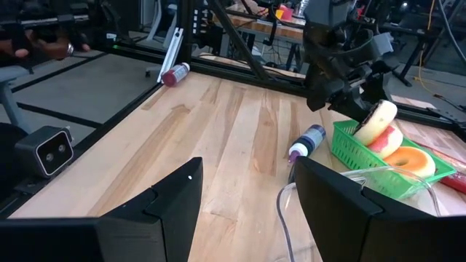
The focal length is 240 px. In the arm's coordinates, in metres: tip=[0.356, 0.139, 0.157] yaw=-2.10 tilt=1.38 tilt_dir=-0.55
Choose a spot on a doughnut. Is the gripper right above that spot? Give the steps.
Doughnut: at (375, 119)
Going straight down, the gripper lands: below the image
Offset right in the image ≈ 0.214 m
Offset up in the image ≈ 0.225 m
Image right, in the arm's axes = (cos(yaw), sin(yaw)) = (cos(-2.10), sin(-2.10)) = (-0.505, -0.863)
Image up, in the arm's axes = (-sin(yaw), cos(yaw)) = (0.863, -0.505)
Move = offset right × image right + offset up × image up = 0.214 × (-0.505, -0.863) + 0.225 × (0.863, -0.505) = (0.086, -0.298) m
New position = tip + move = (0.356, 0.139) + (0.086, -0.298) = (0.442, -0.159) m
Length of the move = √(0.086² + (-0.298)²) = 0.310 m
Lined up (within 0.02 m)? 0.310 ≥ 0.02, so no
